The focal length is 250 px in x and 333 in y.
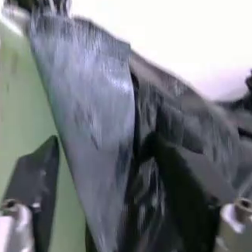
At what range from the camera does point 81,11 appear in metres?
0.583

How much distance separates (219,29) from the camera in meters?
0.503

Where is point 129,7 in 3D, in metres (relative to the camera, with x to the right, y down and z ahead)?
(0.003, -0.187, 0.558)

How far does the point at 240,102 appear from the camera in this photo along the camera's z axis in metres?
0.449

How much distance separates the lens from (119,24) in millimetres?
555

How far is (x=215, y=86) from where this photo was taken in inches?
19.03

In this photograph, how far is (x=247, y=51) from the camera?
0.485 m

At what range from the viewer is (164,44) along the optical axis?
0.522 metres

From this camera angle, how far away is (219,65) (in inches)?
19.29

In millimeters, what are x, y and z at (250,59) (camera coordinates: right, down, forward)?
(207, -84, 481)
